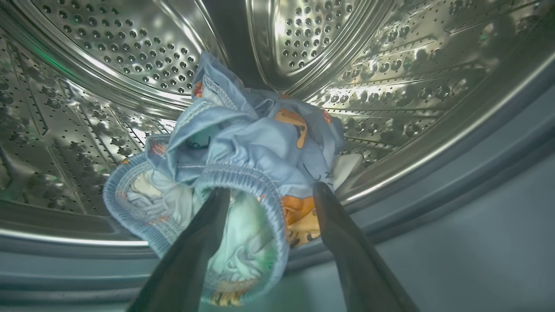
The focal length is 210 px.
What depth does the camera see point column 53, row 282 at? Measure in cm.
10.1cm
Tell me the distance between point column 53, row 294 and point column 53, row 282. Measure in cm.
0.6cm
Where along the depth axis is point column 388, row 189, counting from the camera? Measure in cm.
11.7cm
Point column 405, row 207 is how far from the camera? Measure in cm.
10.6cm
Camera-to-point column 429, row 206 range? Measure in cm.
9.9cm
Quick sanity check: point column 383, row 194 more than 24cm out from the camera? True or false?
False
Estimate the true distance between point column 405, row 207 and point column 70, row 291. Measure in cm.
17.5cm
